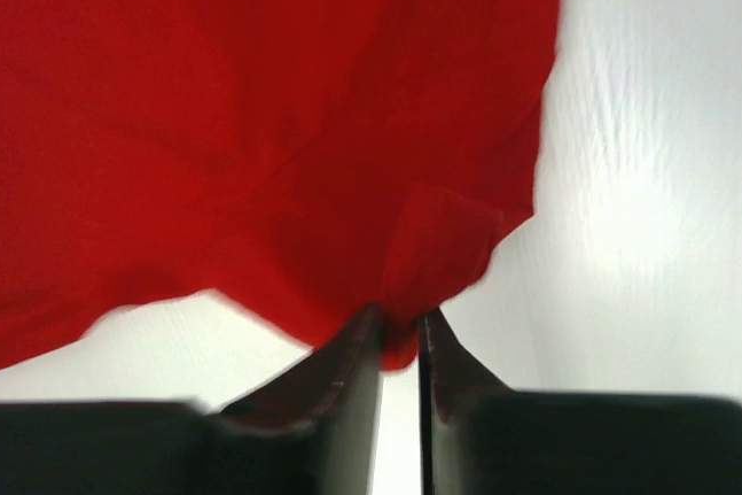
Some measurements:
Determine how far the end effector tips are from the red tee at pixel (256, 139). Use centimetres. Use a full sentence.
Answer: The gap from the gripper tips to the red tee at pixel (256, 139) is around 13.1 centimetres.
